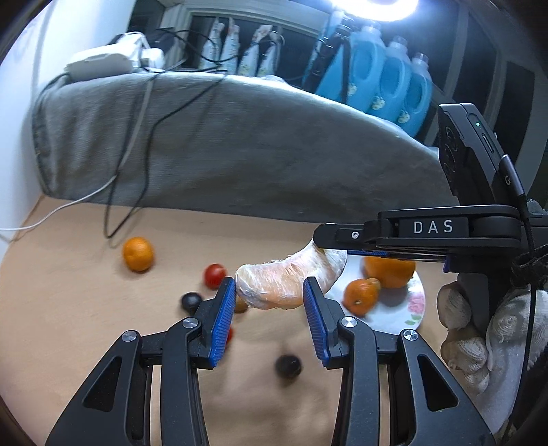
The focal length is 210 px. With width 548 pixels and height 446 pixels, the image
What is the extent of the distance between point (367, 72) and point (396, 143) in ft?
0.99

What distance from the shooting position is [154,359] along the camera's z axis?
59mm

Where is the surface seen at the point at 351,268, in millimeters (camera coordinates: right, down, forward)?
(112, 56, 270)

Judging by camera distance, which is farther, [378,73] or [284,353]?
[378,73]

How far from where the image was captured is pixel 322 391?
0.14 meters

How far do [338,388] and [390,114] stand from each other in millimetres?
609

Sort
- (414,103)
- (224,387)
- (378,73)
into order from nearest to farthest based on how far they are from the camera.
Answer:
(224,387) → (378,73) → (414,103)

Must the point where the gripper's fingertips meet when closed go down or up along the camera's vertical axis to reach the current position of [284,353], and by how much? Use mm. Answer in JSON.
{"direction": "down", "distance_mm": 82}

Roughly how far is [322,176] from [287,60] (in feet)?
1.81

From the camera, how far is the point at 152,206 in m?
0.27

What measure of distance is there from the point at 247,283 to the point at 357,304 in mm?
142

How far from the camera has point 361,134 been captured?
9.64 inches

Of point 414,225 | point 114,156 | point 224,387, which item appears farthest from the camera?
point 114,156

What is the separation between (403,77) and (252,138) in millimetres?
495

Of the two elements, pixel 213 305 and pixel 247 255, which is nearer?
pixel 213 305

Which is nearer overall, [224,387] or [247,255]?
[224,387]

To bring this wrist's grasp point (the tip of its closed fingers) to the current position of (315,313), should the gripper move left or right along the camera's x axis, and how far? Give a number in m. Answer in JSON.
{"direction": "right", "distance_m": 0.020}

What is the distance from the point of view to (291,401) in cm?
13.5

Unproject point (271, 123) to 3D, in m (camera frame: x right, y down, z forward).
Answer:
(0.002, -0.122, 0.225)

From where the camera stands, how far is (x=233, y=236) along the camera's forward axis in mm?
274

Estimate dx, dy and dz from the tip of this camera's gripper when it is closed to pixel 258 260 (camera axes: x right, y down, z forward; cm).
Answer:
(-1.4, 0.5, 12.3)

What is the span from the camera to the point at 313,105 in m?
0.21

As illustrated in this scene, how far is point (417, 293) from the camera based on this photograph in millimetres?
228

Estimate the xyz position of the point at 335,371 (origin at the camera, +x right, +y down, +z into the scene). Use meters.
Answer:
(0.063, 0.139, 0.163)

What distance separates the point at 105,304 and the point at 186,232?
0.14 m

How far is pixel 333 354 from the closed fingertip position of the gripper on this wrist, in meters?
0.07

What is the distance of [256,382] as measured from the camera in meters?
0.14
